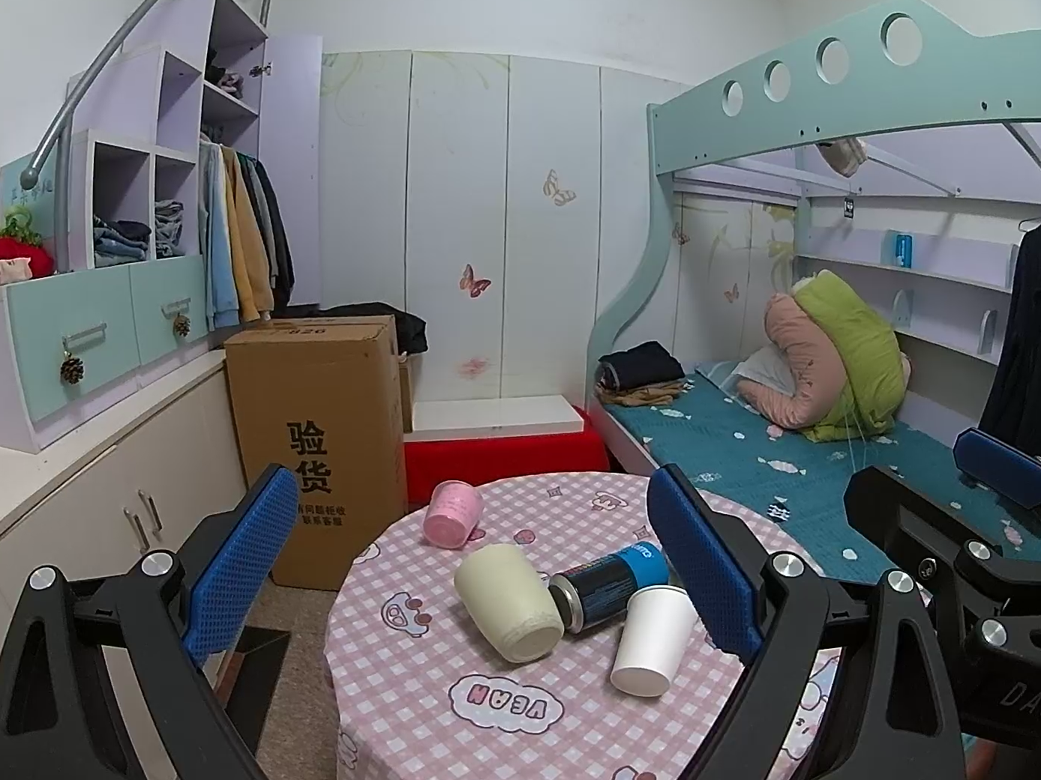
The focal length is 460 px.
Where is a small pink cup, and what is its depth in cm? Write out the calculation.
Location: (451, 513)
Edges: (428, 505), (477, 525)
Apparent size = sqrt((477 - 428)^2 + (525 - 505)^2) = 53 px
True size ≈ 6.2 cm
Distance = focal length * true size / apparent size = 460 * 6.2 / 53 = 53.8 cm
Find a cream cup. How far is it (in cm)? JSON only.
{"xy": [510, 603], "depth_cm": 33.9}
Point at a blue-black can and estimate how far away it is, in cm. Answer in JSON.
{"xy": [609, 584], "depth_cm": 36.1}
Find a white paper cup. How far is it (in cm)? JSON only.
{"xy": [650, 639], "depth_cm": 29.0}
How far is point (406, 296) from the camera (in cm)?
177.7
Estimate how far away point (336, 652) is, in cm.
33.8
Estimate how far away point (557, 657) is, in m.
0.338
